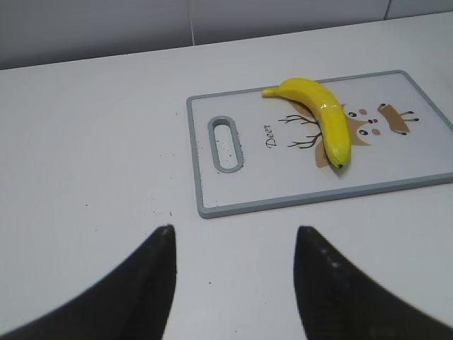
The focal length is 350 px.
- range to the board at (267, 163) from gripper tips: 347 millimetres
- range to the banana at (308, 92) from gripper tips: 426 millimetres
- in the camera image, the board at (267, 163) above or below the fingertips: above
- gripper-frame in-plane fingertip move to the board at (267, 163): right: 48 millimetres / down: 94 millimetres
